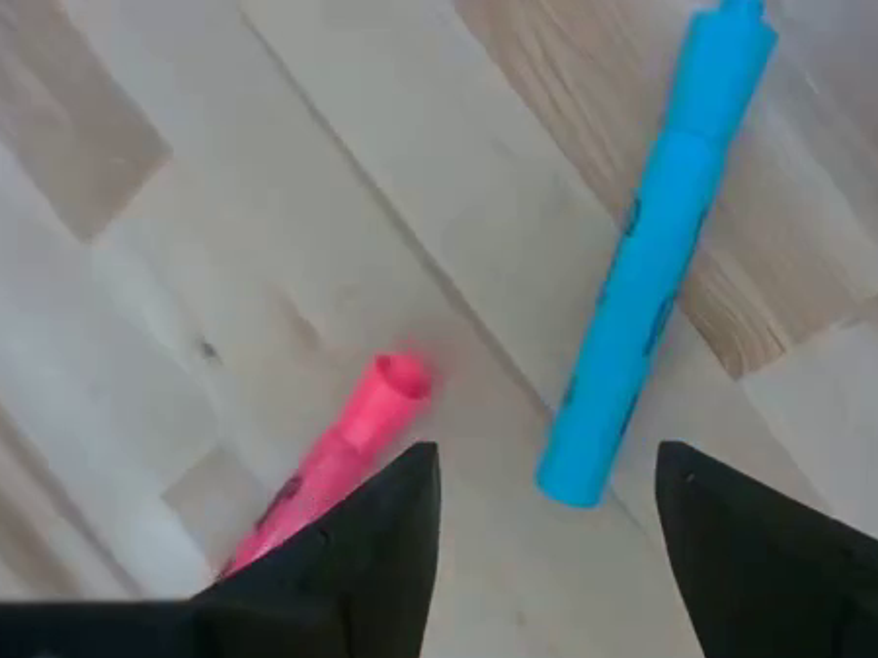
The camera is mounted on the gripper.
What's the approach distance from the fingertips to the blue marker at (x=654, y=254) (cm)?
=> Only counting the approach direction, the blue marker at (x=654, y=254) is forward of the fingertip plane by 4.6 centimeters.
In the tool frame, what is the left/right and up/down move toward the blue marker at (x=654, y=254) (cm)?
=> The in-plane displacement from the gripper axis to the blue marker at (x=654, y=254) amounts to 2.7 centimeters right and 2.7 centimeters up.
